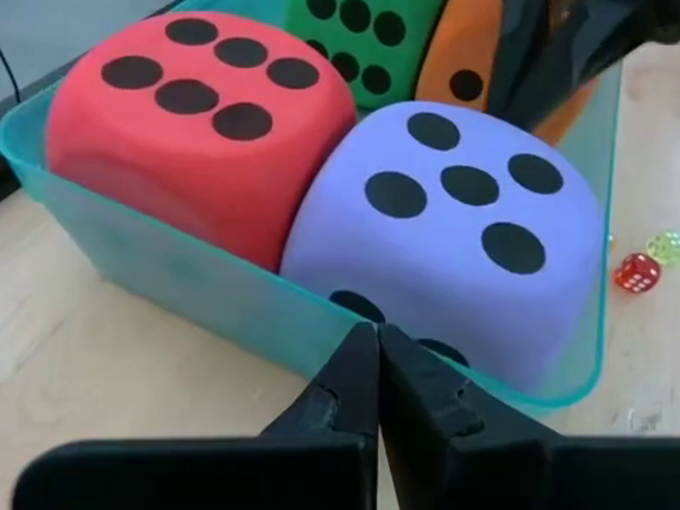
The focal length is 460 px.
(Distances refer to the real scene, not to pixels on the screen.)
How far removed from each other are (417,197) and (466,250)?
0.019 metres

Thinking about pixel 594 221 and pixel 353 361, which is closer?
pixel 353 361

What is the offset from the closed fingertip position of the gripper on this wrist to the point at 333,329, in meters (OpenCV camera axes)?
(-0.010, 0.000, 0.017)

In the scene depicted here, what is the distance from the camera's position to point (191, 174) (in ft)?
0.395

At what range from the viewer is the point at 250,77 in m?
0.140

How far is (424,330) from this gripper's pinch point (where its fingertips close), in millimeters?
15

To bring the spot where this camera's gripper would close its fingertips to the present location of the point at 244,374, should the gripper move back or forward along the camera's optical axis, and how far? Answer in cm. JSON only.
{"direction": "forward", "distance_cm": 6.0}

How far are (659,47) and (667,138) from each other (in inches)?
5.10

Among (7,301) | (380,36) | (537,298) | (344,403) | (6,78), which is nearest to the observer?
(344,403)

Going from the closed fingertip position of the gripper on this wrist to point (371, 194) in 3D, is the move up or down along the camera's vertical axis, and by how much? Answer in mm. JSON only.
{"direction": "up", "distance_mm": 36}

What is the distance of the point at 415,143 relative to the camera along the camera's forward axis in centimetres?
13.0

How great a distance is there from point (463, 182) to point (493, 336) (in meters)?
0.041

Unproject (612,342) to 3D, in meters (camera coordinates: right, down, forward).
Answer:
(0.120, 0.038, 0.202)

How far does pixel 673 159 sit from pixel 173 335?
311mm

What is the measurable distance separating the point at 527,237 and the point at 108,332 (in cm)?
15.0

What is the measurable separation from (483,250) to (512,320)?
0.71 inches

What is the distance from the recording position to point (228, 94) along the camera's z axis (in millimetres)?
134

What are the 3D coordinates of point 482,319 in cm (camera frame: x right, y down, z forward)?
(3.4, 1.5, 10.9)

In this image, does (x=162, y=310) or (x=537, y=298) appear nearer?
(x=537, y=298)

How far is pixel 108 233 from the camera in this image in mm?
141

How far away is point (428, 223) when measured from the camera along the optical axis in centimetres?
11.5

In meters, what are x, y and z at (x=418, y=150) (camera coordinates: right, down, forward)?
(0.022, -0.029, 0.128)

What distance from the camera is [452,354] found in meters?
0.116

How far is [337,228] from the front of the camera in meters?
0.117

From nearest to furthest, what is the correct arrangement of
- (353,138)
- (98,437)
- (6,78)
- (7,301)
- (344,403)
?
(344,403)
(353,138)
(98,437)
(7,301)
(6,78)

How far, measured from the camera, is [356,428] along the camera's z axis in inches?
2.39
